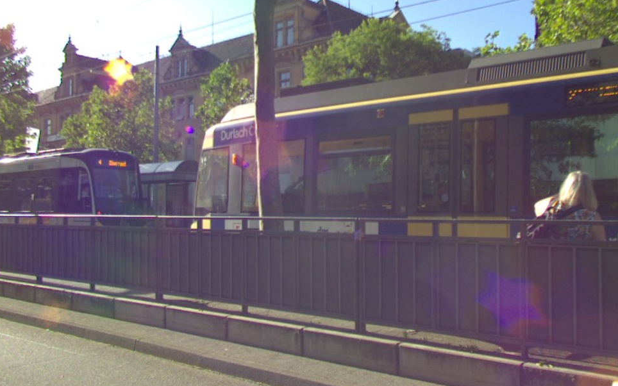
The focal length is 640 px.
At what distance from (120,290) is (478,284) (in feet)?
16.4

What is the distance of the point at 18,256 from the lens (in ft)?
30.8

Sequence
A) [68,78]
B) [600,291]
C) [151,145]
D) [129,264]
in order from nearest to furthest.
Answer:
1. [600,291]
2. [129,264]
3. [151,145]
4. [68,78]

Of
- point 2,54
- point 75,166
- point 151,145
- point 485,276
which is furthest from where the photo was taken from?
point 151,145

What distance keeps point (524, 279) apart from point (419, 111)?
5171 millimetres

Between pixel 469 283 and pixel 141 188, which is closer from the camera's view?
pixel 469 283

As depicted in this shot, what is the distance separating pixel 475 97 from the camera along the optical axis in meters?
8.74

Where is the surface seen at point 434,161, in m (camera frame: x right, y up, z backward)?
(1.96, 0.48, -10.00)

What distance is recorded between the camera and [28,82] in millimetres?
41833

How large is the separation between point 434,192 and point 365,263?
4948 mm

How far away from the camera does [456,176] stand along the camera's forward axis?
8981 millimetres

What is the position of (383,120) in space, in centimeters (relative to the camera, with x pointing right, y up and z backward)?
(112, 106, -968)

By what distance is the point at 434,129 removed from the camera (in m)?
10.0

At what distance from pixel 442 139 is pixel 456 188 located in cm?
289

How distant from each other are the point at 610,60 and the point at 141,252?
607cm

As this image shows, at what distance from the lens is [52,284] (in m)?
9.00

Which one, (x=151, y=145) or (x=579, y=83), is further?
(x=151, y=145)

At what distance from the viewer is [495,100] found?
336 inches

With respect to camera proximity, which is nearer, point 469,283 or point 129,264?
point 469,283

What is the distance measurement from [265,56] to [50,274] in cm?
424

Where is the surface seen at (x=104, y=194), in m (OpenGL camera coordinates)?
(-6.87, -0.05, -21.37)

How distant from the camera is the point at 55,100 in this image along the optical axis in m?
76.3

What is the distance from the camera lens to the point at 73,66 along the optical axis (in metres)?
73.3
